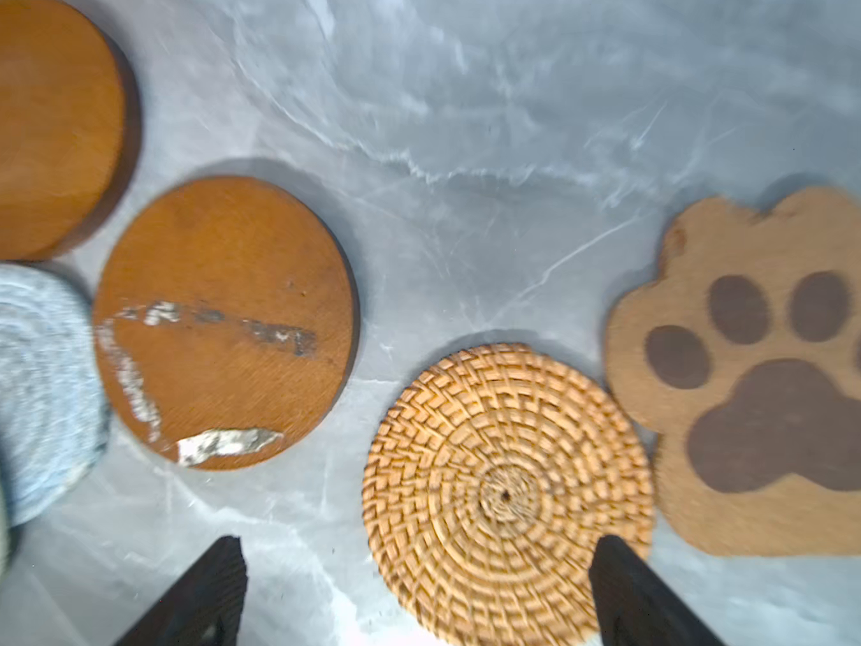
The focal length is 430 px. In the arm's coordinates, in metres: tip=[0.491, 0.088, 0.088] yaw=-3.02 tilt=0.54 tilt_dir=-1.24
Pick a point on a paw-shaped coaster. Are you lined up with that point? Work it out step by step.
Paw-shaped coaster: at (785, 355)
Spot straight below the gripper: (442, 466)
Offset right in the picture ≈ 0.122 m
Offset up in the picture ≈ 0.040 m
Picture right, in the arm's axes = (cos(yaw), sin(yaw)) = (cos(-3.02), sin(-3.02)) = (-0.993, -0.121)
Picture up, in the arm's axes = (-sin(yaw), cos(yaw)) = (0.121, -0.993)
Move = offset right · picture right + offset up · picture up = 0.122 · (-0.993, -0.121) + 0.040 · (0.121, -0.993) = (-0.116, -0.054) m
Target = tip + move = (0.491, 0.088) + (-0.116, -0.054) = (0.375, 0.034) m
Length of the move = √((-0.116)² + (-0.054)²) = 0.128 m
Lined up (within 0.02 m)? 0.128 ≥ 0.02, so no
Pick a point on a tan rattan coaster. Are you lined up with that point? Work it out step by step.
Tan rattan coaster: at (509, 462)
Spot straight below the gripper: (442, 466)
Offset right in the picture ≈ 0.025 m
Offset up in the picture ≈ 0.002 m
Picture right, in the arm's axes = (cos(yaw), sin(yaw)) = (cos(-3.02), sin(-3.02)) = (-0.993, -0.121)
Picture up, in the arm's axes = (-sin(yaw), cos(yaw)) = (0.121, -0.993)
Move = offset right · picture right + offset up · picture up = 0.025 · (-0.993, -0.121) + 0.002 · (0.121, -0.993) = (-0.025, -0.005) m
Target = tip + move = (0.491, 0.088) + (-0.025, -0.005) = (0.466, 0.083) m
Length of the move = √((-0.025)² + (-0.005)²) = 0.025 m
Lined up (within 0.02 m)? 0.025 ≥ 0.02, so no
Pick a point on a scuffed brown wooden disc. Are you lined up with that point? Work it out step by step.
Scuffed brown wooden disc: at (224, 300)
Spot straight below the gripper: (442, 466)
Offset right in the picture ≈ -0.085 m
Offset up in the picture ≈ 0.060 m
Picture right, in the arm's axes = (cos(yaw), sin(yaw)) = (cos(-3.02), sin(-3.02)) = (-0.993, -0.121)
Picture up, in the arm's axes = (-sin(yaw), cos(yaw)) = (0.121, -0.993)
Move = offset right · picture right + offset up · picture up = -0.085 · (-0.993, -0.121) + 0.060 · (0.121, -0.993) = (0.092, -0.049) m
Target = tip + move = (0.491, 0.088) + (0.092, -0.049) = (0.583, 0.039) m
Length of the move = √(0.092² + (-0.049)²) = 0.104 m
Lined up (within 0.02 m)? 0.104 ≥ 0.02, so no
